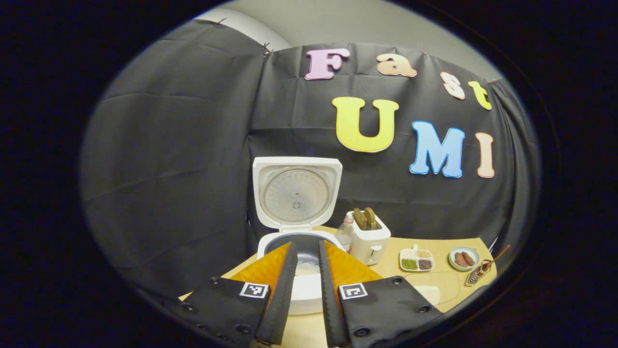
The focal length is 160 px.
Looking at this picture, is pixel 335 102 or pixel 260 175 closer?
pixel 260 175

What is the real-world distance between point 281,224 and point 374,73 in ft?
3.41

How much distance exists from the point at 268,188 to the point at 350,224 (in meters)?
0.30

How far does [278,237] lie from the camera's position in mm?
462

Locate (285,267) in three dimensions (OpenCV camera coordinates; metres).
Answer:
(-0.018, 0.077, 0.097)

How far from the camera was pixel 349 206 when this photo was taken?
32.46 inches

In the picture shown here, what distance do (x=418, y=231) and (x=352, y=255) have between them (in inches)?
21.29

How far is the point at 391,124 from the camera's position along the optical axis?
0.69 meters

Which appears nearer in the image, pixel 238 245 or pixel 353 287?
pixel 353 287

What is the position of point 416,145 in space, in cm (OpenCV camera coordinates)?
(57.1, -18.9, 66.6)

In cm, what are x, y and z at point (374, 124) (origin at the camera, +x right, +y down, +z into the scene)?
(34.9, -31.8, 72.9)

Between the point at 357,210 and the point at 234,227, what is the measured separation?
74.1 centimetres

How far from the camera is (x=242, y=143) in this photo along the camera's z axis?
0.89 metres

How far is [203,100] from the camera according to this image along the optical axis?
1.866 ft

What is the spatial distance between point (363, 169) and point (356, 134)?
215 millimetres

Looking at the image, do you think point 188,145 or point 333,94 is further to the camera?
point 333,94

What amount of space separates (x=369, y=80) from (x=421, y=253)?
42.19 inches

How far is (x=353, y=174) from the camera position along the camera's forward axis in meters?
0.80

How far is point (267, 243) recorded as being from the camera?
1.396ft

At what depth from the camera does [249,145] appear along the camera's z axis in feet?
3.18

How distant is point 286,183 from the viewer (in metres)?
0.45

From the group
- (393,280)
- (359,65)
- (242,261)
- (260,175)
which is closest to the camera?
(393,280)

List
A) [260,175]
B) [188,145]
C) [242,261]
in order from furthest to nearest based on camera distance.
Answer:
[242,261]
[188,145]
[260,175]
